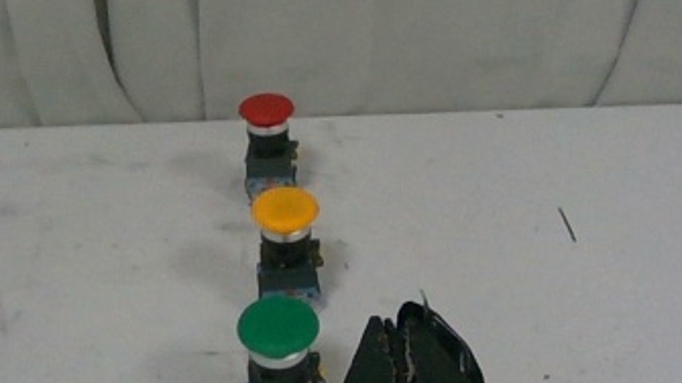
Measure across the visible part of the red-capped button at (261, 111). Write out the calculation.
Physical size ~ 3.6 cm
Endpoints: (239, 111), (292, 111)
Size in the image = 292 - 239 = 53 px
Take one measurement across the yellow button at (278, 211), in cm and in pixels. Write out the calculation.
Physical size ~ 3.7 cm
Endpoints: (253, 211), (318, 211)
Size in the image = 318 - 253 = 65 px
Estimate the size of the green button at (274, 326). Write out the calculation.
Physical size ~ 3.7 cm
Endpoints: (239, 326), (318, 326)
Size in the image = 318 - 239 = 79 px
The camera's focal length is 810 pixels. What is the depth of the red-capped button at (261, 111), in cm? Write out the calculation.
Distance = focal length * physical size / size in the image = 810 * 3.6 / 53 = 55.0 cm
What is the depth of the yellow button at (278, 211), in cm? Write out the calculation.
Distance = focal length * physical size / size in the image = 810 * 3.7 / 65 = 46.1 cm
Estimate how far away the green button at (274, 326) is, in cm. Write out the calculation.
Distance = focal length * physical size / size in the image = 810 * 3.7 / 79 = 37.9 cm
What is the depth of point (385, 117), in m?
0.69
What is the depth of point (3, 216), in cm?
59.1
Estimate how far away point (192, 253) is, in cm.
54.9
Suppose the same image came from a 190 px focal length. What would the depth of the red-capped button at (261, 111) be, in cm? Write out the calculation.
Distance = focal length * physical size / size in the image = 190 * 3.6 / 53 = 12.9 cm
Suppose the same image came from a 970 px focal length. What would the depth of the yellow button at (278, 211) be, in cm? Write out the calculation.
Distance = focal length * physical size / size in the image = 970 * 3.7 / 65 = 55.2 cm
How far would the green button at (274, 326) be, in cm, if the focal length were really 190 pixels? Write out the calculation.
Distance = focal length * physical size / size in the image = 190 * 3.7 / 79 = 8.9 cm
